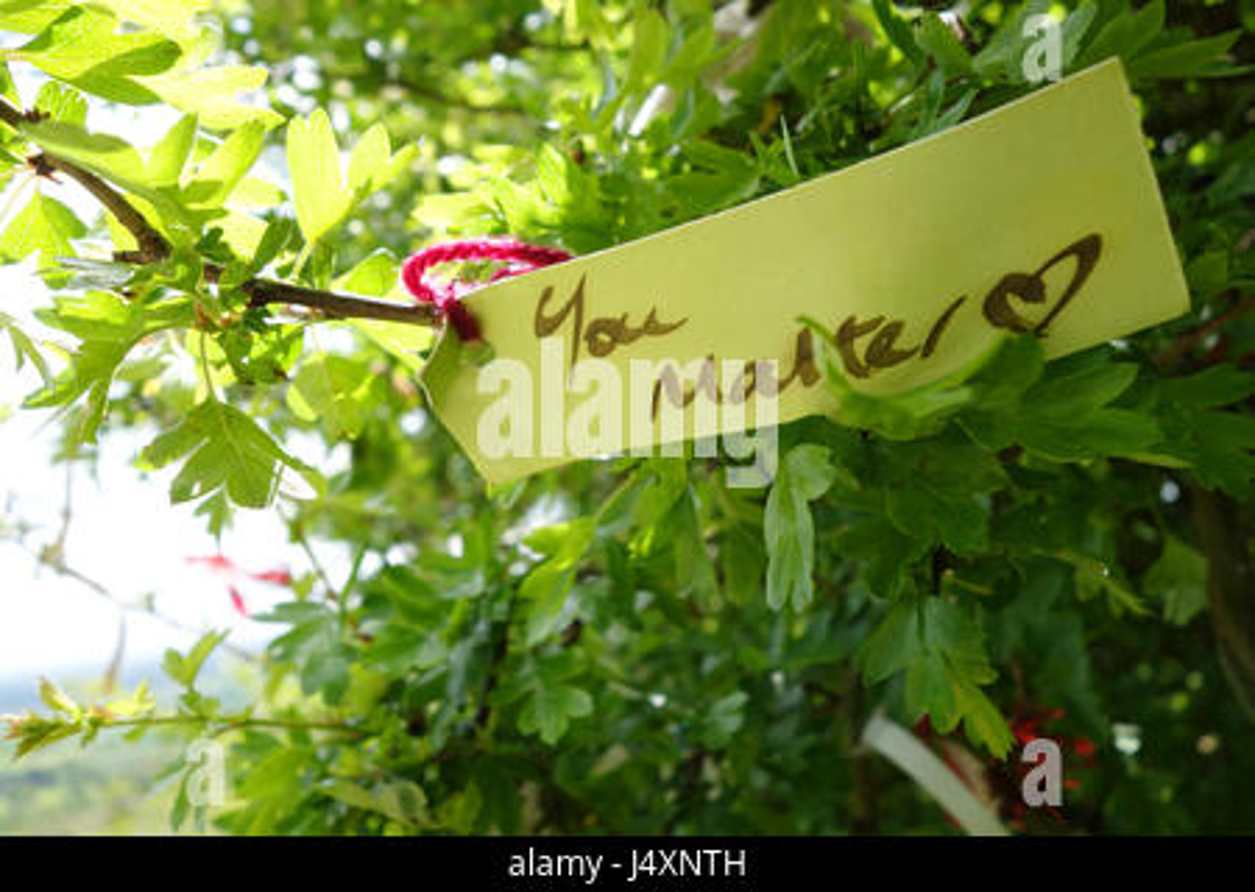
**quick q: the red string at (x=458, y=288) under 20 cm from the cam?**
no

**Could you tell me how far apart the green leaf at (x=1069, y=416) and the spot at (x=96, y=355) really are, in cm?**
Roughly 16.3 cm.

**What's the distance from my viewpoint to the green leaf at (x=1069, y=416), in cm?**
That's 23.4 cm.

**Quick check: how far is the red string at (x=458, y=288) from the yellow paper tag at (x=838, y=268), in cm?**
Best guess: 7.3 cm.

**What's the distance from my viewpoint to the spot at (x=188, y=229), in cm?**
The spot at (x=188, y=229) sits about 23.9 cm away.

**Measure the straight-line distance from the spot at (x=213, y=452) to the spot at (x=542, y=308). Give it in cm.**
Close to 6.4 cm.

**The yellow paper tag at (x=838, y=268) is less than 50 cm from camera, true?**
yes

